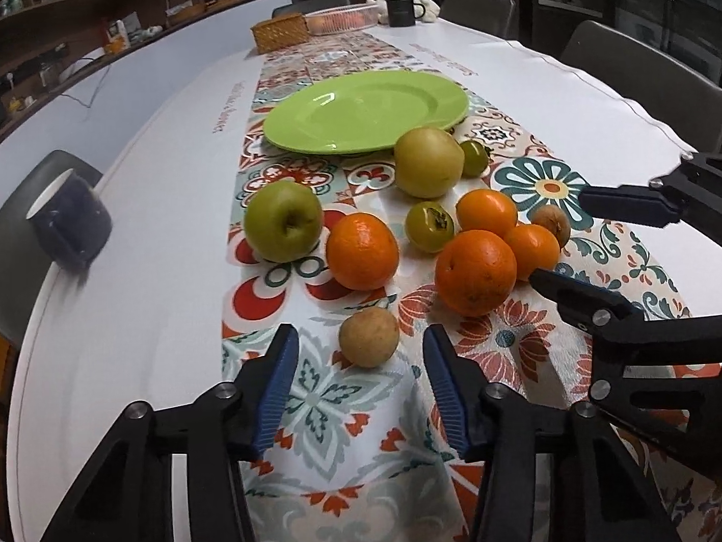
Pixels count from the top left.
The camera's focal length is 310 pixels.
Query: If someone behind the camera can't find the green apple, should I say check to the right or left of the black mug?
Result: left
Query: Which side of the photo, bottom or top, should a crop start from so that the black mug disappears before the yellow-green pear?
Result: top
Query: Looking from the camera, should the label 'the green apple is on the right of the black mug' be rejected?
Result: yes
